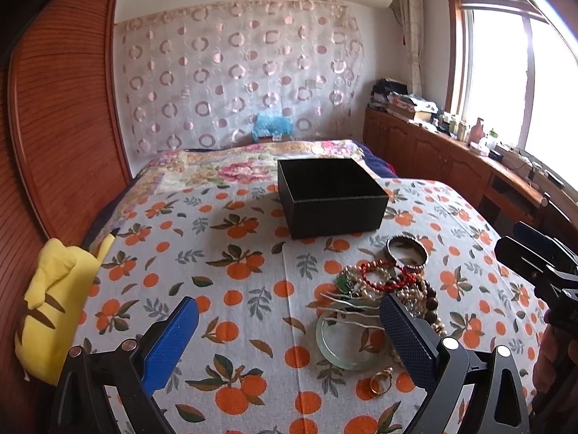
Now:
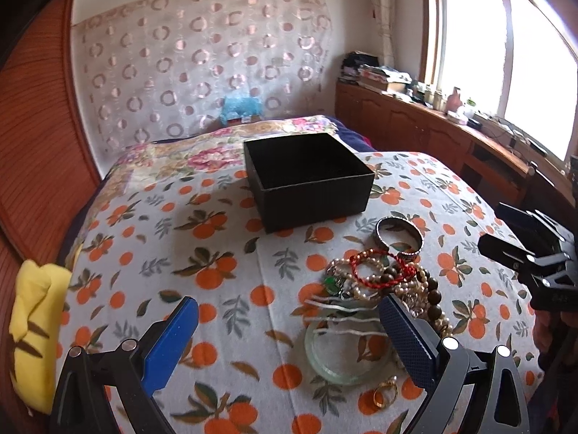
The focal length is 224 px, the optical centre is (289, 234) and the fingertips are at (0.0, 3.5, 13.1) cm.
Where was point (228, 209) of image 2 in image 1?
[260, 216]
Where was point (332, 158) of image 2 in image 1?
[354, 181]
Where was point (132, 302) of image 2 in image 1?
[165, 283]
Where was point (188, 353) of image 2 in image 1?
[212, 330]
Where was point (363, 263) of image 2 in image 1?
[373, 271]
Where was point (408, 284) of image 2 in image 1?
[409, 291]
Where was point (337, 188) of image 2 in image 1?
[356, 206]
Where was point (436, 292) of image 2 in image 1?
[433, 299]
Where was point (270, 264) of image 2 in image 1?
[293, 265]
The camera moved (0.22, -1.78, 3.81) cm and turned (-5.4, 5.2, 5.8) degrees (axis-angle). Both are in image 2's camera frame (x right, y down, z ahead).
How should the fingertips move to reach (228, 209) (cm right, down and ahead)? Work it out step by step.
In image 1: (260, 216)
Lens distortion: too large to triangulate
Depth ≈ 27.2 cm
Right of the camera ≈ -7.6 cm
Down from the camera ≈ -3.1 cm
From the fingertips = (right, down, depth) - fingertips = (-7.6, -3.1, 27.2) - (0.0, 3.5, 13.1) = (-7.6, -6.6, 14.1) cm
Between the fingers? no
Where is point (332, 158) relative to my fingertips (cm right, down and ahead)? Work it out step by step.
In image 1: (354, 181)
Lens distortion: small
Without the rotation = (354, 181) rotated by (5.4, -5.2, -5.8) degrees = (327, 154)
Parallax in x = 327 - 332 = -5 px, too small to triangulate
Depth ≈ 30.7 cm
Right of the camera ≈ 6.2 cm
Down from the camera ≈ -11.0 cm
From the fingertips = (right, down, depth) - fingertips = (6.2, -11.0, 30.7) - (0.0, 3.5, 13.1) = (6.2, -14.5, 17.6) cm
Between the fingers? no
